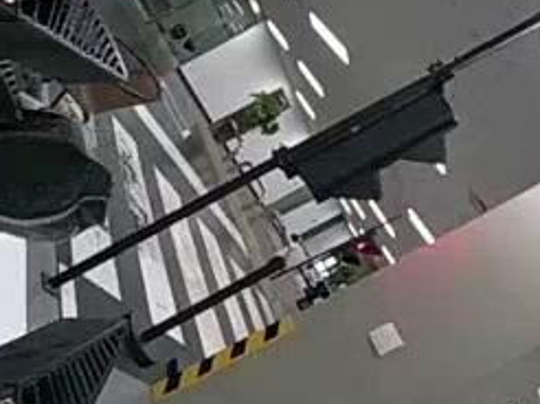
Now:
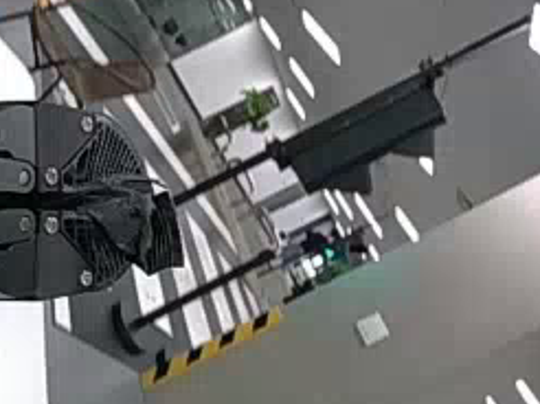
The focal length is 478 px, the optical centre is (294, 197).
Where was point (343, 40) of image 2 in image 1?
[351, 42]
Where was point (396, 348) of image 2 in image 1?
[411, 357]
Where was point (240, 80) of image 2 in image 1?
[249, 82]
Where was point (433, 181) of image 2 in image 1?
[445, 183]
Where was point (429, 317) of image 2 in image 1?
[444, 325]
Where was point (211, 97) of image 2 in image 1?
[221, 100]
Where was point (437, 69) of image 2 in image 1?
[446, 71]
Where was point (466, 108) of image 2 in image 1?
[478, 108]
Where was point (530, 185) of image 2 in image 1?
out of view
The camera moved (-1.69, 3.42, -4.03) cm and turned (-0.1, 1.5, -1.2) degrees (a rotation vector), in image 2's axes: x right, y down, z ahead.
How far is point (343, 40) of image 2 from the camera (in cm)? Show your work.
In image 1: (351, 42)
Lens distortion: small
Without the rotation = (351, 42) rotated by (0.1, -1.5, 1.2) degrees = (342, 43)
Parallax in y = 43 - 40 = 3 px, too small to triangulate
Depth: about 626.4 cm
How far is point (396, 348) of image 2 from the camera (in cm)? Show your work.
In image 1: (411, 357)
Lens distortion: small
Without the rotation = (411, 357) rotated by (0.1, -1.5, 1.2) degrees = (394, 357)
Parallax in y = 357 - 348 = 9 px, too small to triangulate
Depth: about 218.1 cm
